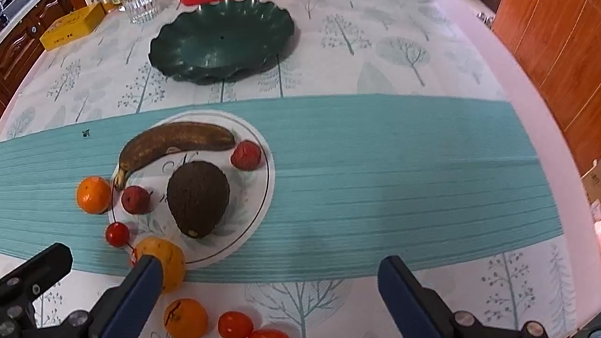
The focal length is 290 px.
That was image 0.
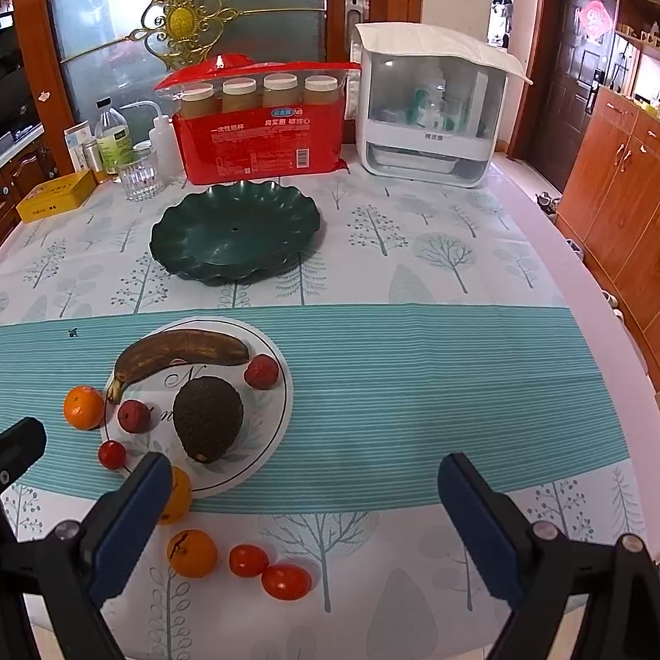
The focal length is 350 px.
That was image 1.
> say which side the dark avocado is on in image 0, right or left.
Left
